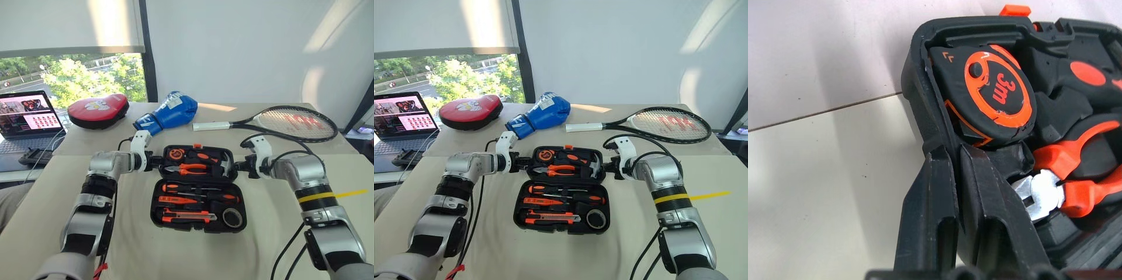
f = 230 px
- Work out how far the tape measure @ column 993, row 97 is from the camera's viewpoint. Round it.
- 11 centimetres
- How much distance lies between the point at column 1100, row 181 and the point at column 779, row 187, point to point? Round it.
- 18 centimetres
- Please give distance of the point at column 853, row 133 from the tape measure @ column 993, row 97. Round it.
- 7 centimetres
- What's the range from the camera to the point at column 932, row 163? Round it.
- 8 centimetres
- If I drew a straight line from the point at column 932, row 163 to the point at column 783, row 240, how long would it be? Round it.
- 8 centimetres
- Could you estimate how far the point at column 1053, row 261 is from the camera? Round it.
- 10 centimetres
